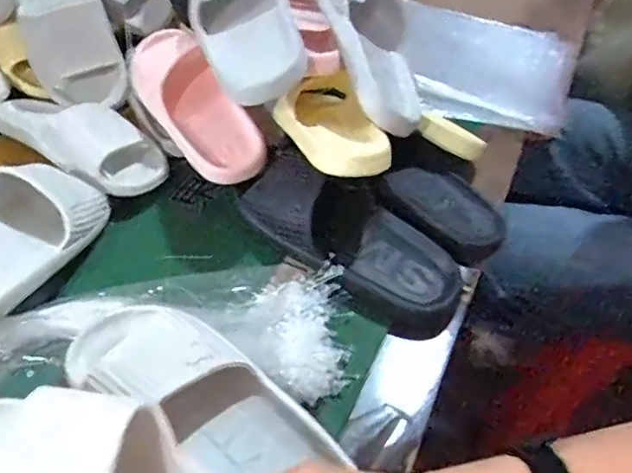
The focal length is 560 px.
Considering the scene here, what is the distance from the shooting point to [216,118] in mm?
626

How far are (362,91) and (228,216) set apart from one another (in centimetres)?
19.2

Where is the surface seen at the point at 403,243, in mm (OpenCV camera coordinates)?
(85, 6, 567)

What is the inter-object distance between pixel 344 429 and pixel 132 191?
330 mm

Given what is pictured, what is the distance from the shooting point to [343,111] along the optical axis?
647mm

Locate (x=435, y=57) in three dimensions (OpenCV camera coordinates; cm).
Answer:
(19.7, -29.8, 94.5)

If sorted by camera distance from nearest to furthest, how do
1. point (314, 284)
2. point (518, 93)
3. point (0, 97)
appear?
point (314, 284), point (0, 97), point (518, 93)

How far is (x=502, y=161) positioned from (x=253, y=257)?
1.312 ft

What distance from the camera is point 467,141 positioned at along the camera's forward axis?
66.6 cm

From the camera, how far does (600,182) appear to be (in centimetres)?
86.1

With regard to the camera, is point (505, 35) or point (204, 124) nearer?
point (204, 124)

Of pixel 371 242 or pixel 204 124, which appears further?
pixel 204 124

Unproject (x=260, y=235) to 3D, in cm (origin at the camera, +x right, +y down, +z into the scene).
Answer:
(-5.8, -0.1, 58.1)

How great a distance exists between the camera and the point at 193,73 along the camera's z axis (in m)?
0.61

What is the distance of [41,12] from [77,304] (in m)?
0.41

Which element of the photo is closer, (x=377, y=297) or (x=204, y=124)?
(x=377, y=297)

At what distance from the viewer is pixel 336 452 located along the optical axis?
419 mm

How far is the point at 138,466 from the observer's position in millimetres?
335

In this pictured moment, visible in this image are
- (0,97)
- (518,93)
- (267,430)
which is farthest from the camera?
(518,93)

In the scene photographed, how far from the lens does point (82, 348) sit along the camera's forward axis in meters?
0.47

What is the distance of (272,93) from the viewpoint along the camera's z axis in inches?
21.92

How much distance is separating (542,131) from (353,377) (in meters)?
0.47

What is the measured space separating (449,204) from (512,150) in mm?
220
